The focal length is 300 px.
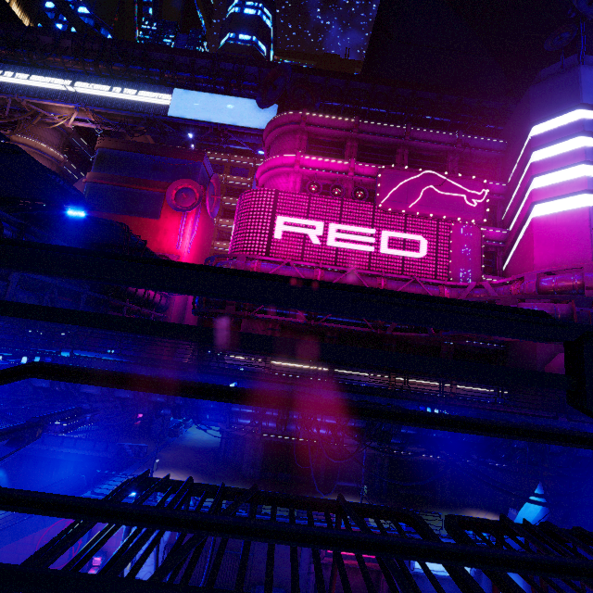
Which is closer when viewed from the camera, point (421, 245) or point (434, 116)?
point (421, 245)

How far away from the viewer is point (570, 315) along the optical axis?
14.5m

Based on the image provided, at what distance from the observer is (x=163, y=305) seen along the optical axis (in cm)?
3153

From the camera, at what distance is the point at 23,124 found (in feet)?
118

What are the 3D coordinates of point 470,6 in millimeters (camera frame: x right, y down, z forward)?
(23218, -38820, 39625)

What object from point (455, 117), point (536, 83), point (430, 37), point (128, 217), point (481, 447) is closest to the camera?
point (481, 447)

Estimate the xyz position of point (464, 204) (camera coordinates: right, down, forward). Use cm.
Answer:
(1495, -820, 2636)

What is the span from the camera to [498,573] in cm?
222

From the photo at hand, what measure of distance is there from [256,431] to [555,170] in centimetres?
3188

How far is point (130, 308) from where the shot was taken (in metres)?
26.4

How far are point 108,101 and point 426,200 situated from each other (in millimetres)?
38003

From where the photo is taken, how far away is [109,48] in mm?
35000

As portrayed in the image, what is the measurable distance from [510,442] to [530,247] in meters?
17.9

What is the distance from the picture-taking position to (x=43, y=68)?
3759 centimetres

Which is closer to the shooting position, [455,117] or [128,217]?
[128,217]

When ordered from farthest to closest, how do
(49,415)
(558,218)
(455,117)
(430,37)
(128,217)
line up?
1. (430,37)
2. (455,117)
3. (128,217)
4. (558,218)
5. (49,415)

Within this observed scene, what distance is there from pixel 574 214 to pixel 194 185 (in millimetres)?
35493

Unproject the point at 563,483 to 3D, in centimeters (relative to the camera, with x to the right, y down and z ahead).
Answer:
(1481, 1034, 1642)

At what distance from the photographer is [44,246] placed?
3.17ft

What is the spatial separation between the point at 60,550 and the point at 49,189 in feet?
45.7

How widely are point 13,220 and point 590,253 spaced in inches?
1394

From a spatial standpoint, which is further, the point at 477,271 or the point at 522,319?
the point at 477,271

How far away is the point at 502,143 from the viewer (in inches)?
1126
